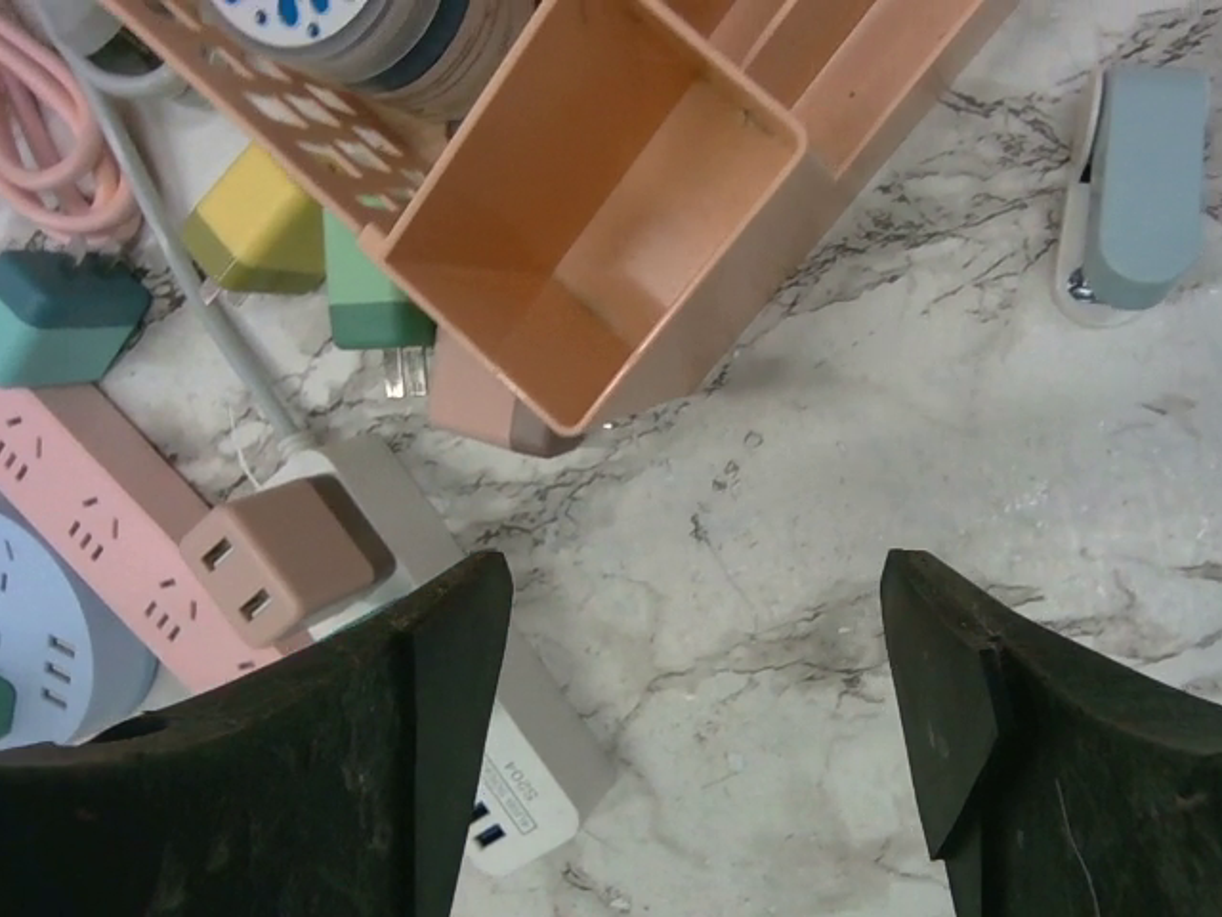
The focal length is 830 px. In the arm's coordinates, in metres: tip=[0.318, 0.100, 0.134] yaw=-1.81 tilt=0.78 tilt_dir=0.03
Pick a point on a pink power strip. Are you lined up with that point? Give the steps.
Pink power strip: at (84, 478)
Where the gripper would land, going straight down: (807, 470)
Error right in the image ~ -0.261 m
Error up in the image ~ -0.006 m
Image right, in the arm's axes = (cos(yaw), sin(yaw)) = (cos(-1.81), sin(-1.81)) = (-0.237, -0.972)
Image up, in the arm's axes = (-sin(yaw), cos(yaw)) = (0.972, -0.237)
Move = error right * image right + error up * image up = -0.261 * (-0.237, -0.972) + (-0.006) * (0.972, -0.237) = (0.056, 0.255) m
Target = tip + move = (0.318, 0.100) + (0.056, 0.255) = (0.374, 0.355) m
Length of the move = sqrt(0.056**2 + 0.255**2) = 0.261 m
Lined up (within 0.02 m)? 0.261 >= 0.02, so no
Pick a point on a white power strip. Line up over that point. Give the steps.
White power strip: at (547, 765)
Where the gripper would land, going straight down: (807, 470)
Error right in the image ~ -0.082 m
Error up in the image ~ -0.097 m
Image right, in the arm's axes = (cos(yaw), sin(yaw)) = (cos(-1.81), sin(-1.81)) = (-0.237, -0.972)
Image up, in the arm's axes = (-sin(yaw), cos(yaw)) = (0.972, -0.237)
Move = error right * image right + error up * image up = -0.082 * (-0.237, -0.972) + (-0.097) * (0.972, -0.237) = (-0.075, 0.103) m
Target = tip + move = (0.318, 0.100) + (-0.075, 0.103) = (0.243, 0.203) m
Length of the move = sqrt((-0.075)**2 + 0.103**2) = 0.127 m
Already lined up (within 0.02 m)? 0.127 >= 0.02, so no
